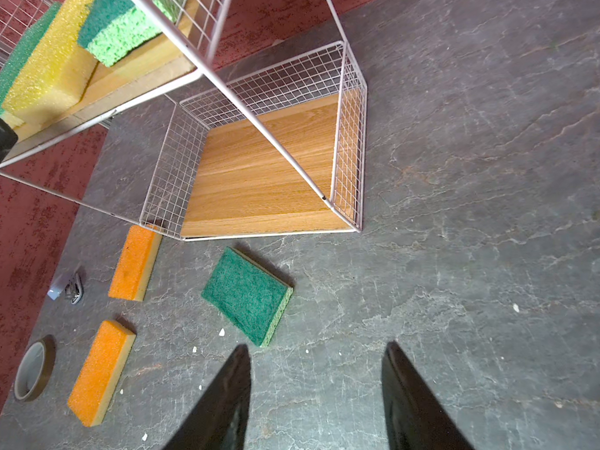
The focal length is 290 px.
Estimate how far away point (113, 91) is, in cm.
16.9
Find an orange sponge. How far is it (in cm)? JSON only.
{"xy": [88, 401], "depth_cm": 42.0}
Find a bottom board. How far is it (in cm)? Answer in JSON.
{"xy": [251, 194], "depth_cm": 42.4}
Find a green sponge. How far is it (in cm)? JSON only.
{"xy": [245, 292], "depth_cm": 35.9}
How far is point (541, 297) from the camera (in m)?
0.244
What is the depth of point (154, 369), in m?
0.410
